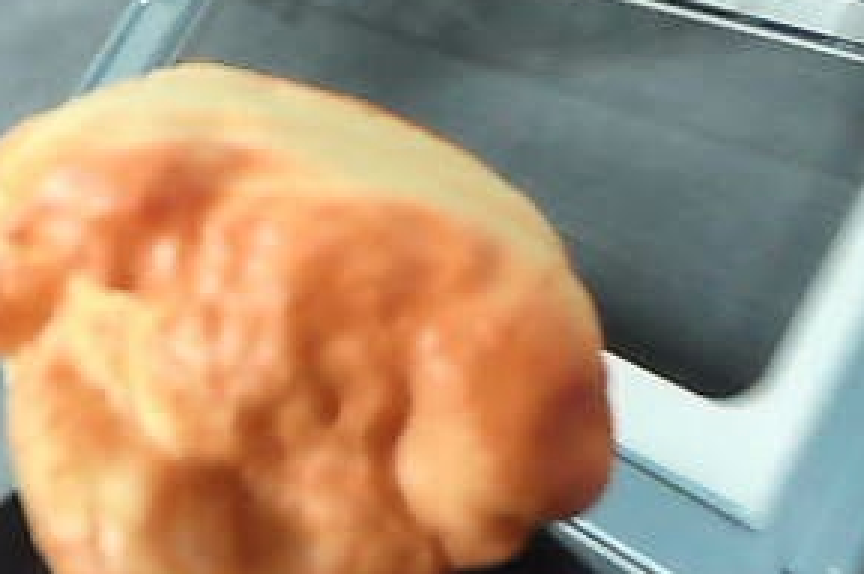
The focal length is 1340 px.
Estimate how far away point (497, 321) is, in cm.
8.4
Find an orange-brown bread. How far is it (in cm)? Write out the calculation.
Pixel: (270, 452)
Opposite edges: (36, 547), (590, 300)
Span in pixels = √((590 − 36)² + (547 − 300)²) = 607 px
Real span ≈ 4.0 cm
Depth = focal length × real span ÷ span in pixels = 1340 × 4.0 ÷ 607 = 8.8 cm
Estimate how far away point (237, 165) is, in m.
0.09
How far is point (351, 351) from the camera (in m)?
0.08
